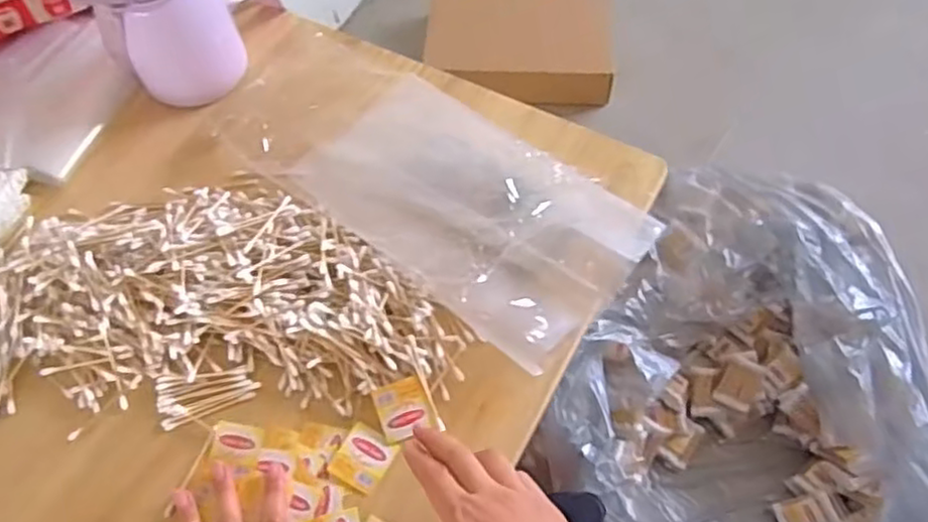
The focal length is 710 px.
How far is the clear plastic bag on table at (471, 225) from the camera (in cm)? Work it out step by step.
Edges: (357, 119), (602, 305)
Real span ≈ 27.2 cm
Span in pixels = sqrt((602 - 357)^2 + (305 - 119)^2) = 308 px
Depth = focal length * real span / span in pixels = 710 * 27.2 / 308 = 62.7 cm
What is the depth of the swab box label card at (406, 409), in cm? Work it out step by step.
Edges: (389, 384), (409, 437)
Real span ≈ 4.3 cm
Span in pixels = sqrt((409 - 389)^2 + (437 - 384)^2) = 57 px
Depth = focal length * real span / span in pixels = 710 * 4.3 / 57 = 53.6 cm
